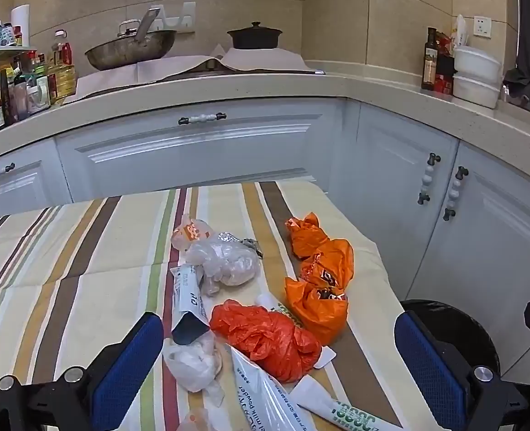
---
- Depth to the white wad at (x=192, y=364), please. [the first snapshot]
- 173 mm
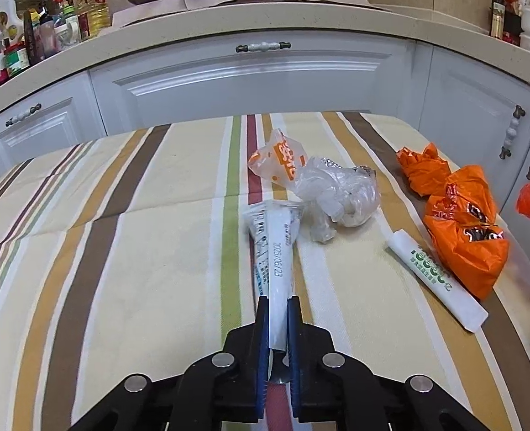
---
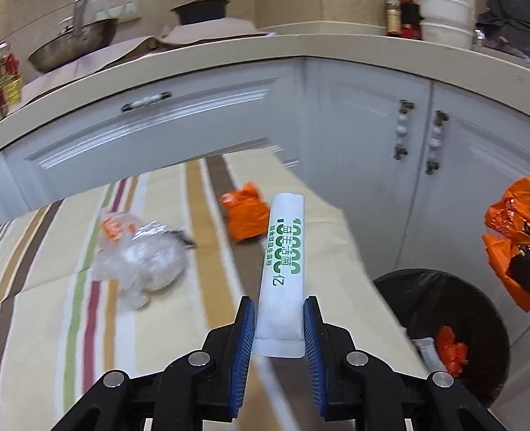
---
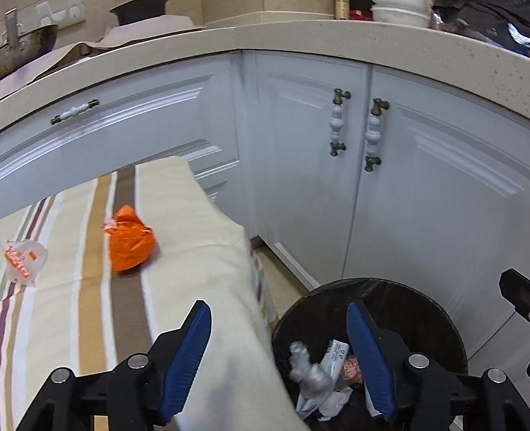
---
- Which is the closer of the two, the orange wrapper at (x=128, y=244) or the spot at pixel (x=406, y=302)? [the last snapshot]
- the orange wrapper at (x=128, y=244)
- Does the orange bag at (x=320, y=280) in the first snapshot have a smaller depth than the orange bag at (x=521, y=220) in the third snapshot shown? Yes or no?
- no
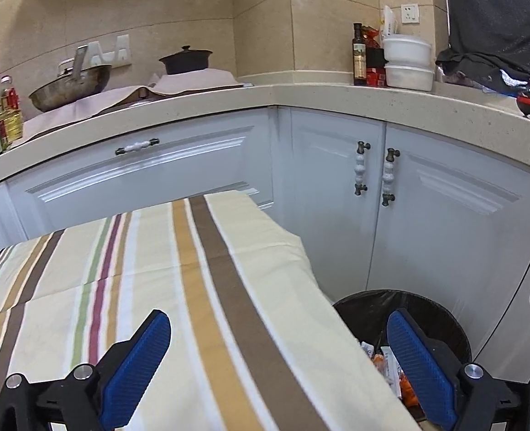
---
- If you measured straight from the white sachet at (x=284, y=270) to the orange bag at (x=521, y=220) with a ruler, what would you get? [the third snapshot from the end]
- 169 mm
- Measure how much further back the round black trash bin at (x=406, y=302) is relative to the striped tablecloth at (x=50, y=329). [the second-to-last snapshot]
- 215 mm
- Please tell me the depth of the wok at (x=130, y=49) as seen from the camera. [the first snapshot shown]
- 650 mm
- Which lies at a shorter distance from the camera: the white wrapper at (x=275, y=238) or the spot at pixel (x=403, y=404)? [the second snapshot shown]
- the spot at pixel (x=403, y=404)
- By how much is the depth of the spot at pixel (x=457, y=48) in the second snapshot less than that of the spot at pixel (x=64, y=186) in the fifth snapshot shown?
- 163 mm
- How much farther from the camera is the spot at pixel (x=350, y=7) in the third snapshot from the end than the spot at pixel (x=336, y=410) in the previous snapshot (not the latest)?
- 366 mm
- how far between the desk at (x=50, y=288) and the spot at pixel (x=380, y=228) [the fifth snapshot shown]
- 620 mm
